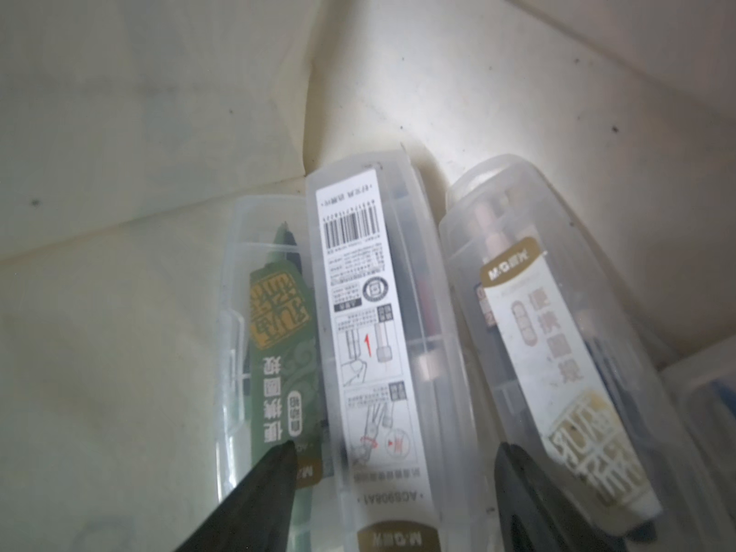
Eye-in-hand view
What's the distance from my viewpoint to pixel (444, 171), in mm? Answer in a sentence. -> Relative to the camera, pixel (444, 171) sits at a depth of 115 mm.
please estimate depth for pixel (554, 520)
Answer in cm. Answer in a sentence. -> Relative to the camera, pixel (554, 520) sits at a depth of 6.0 cm.
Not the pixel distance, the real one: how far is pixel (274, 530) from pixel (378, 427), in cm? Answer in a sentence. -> The actual distance between pixel (274, 530) and pixel (378, 427) is close to 3.6 cm.
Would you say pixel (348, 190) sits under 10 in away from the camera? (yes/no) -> yes
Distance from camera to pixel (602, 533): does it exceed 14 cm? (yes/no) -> no
